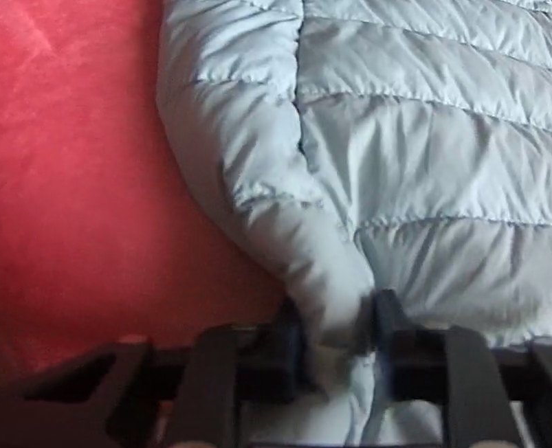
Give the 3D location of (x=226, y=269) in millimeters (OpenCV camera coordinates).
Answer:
(-15, 14, 156)

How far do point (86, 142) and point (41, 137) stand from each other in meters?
0.017

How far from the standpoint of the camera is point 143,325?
0.143 meters

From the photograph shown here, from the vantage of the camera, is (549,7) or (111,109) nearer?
(111,109)

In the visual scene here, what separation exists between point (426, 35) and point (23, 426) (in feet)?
0.642

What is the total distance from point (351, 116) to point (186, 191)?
0.059 metres

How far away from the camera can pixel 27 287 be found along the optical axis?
0.455 feet

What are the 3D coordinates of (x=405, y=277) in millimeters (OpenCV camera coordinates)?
(38, 16, 150)

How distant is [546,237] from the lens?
0.529 feet

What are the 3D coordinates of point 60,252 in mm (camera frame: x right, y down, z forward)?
(-65, 9, 146)

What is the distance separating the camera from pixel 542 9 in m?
0.236

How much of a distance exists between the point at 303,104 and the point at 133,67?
0.218 feet

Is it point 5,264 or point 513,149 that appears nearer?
point 5,264

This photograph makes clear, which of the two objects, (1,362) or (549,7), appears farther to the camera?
(549,7)

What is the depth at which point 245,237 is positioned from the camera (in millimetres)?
142

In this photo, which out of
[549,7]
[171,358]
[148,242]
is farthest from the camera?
[549,7]

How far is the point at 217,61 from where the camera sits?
0.162 m

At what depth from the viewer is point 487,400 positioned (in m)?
0.072

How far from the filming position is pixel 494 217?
0.527 feet

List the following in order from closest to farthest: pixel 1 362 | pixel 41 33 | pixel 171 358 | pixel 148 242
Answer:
1. pixel 171 358
2. pixel 1 362
3. pixel 148 242
4. pixel 41 33

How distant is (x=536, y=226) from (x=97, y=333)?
0.478 ft

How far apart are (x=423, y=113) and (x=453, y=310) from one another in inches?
2.79

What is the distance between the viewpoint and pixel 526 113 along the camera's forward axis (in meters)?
0.191
